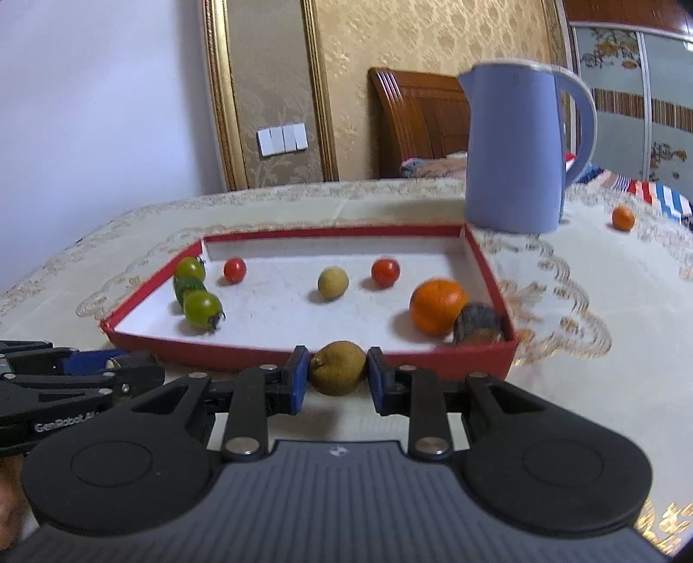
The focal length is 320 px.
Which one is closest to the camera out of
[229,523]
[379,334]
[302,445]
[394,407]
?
[229,523]

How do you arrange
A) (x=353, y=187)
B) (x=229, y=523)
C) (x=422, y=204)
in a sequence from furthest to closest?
1. (x=353, y=187)
2. (x=422, y=204)
3. (x=229, y=523)

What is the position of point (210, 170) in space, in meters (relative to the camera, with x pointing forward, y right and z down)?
(1.023, -0.439, -0.358)

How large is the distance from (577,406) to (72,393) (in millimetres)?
278

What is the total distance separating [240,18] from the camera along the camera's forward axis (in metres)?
0.79

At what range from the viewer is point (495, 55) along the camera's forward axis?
1458mm

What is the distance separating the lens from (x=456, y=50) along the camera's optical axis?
4.307 feet

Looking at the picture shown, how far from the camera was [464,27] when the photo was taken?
128.0 centimetres

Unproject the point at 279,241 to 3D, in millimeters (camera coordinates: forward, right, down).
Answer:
(366, -66, -38)

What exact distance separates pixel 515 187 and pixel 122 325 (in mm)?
468

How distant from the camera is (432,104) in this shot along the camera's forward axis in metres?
1.25

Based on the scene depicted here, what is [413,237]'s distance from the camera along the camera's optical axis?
33.4 cm

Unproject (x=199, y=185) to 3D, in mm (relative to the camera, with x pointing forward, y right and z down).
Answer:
(1021, -475, -307)

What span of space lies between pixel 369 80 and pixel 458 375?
129.5 cm

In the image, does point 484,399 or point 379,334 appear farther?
point 379,334

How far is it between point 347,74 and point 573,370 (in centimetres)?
125.9

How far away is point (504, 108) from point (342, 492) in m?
0.43

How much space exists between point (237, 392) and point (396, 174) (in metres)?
1.25

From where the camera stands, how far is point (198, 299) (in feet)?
0.84

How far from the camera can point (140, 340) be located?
0.21m

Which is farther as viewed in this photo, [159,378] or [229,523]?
[159,378]

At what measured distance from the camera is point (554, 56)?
5.747ft

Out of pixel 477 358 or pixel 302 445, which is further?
pixel 477 358
